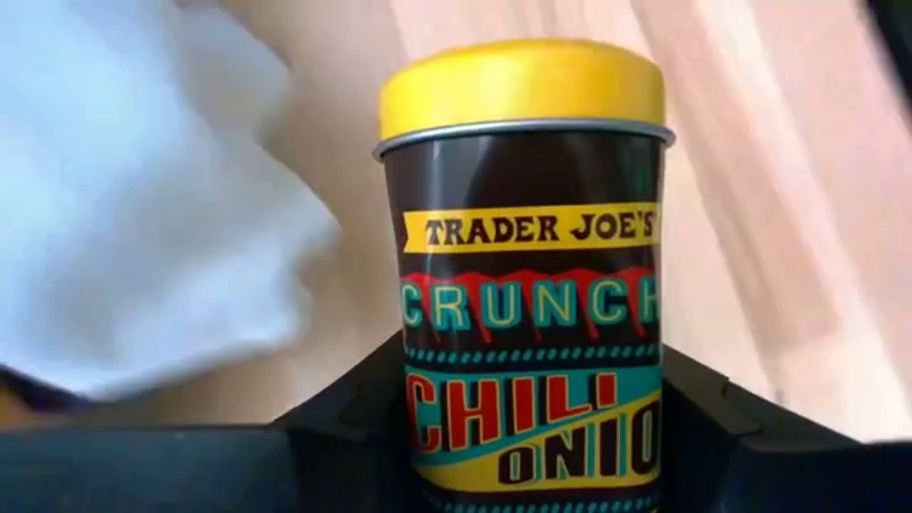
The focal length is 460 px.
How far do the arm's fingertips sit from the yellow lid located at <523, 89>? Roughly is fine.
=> 6cm
